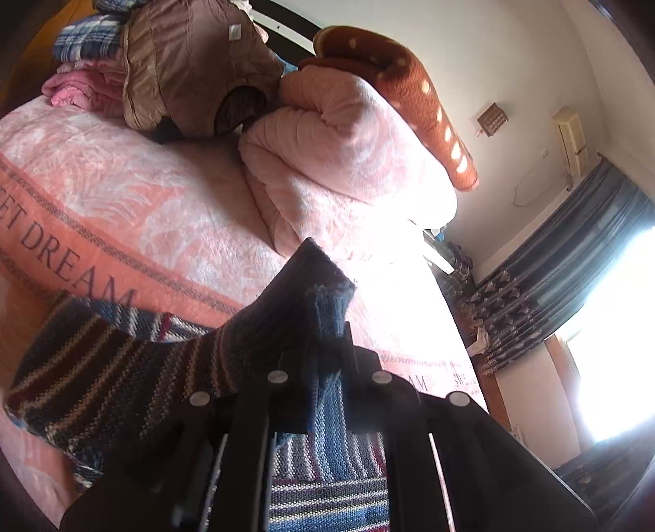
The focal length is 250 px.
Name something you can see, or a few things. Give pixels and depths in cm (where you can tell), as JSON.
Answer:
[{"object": "folded pale pink plush quilt", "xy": [348, 163], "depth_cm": 38.9}, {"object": "rust-brown spotted blanket", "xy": [393, 77], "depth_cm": 34.0}, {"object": "pink patterned bedspread", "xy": [135, 213], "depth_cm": 29.9}, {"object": "brown padded jacket", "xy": [184, 69]}]

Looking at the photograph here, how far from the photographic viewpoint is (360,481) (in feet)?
0.860

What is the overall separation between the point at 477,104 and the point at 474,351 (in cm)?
221.5

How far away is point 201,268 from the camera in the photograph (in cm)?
33.9

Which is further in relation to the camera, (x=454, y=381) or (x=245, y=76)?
(x=454, y=381)

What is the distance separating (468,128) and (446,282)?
1.479 meters

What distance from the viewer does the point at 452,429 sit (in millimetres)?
58

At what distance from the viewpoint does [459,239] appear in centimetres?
232.2

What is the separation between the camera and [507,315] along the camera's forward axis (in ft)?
6.917

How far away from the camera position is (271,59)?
1.758 feet

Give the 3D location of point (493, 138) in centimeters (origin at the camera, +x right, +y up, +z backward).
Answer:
(136.9, 108.4, -154.9)

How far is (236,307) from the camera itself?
0.342 meters

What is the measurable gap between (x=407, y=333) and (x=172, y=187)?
0.640 m

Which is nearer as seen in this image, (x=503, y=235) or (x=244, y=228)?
(x=244, y=228)

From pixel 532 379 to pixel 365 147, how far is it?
2.588 metres

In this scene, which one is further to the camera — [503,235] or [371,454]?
[503,235]

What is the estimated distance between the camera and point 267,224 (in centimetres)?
50.8

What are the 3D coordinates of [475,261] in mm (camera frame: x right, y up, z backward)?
(1713, 95, -2583)
